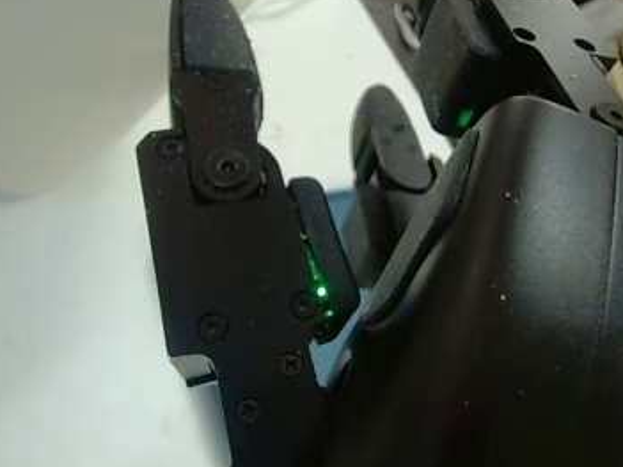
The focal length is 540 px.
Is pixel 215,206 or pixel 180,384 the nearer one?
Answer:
pixel 215,206
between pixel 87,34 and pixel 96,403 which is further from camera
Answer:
pixel 96,403
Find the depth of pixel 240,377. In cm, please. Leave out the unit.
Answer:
7.2
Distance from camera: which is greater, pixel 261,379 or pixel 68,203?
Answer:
pixel 68,203
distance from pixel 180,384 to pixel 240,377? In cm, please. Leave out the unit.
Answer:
21.9
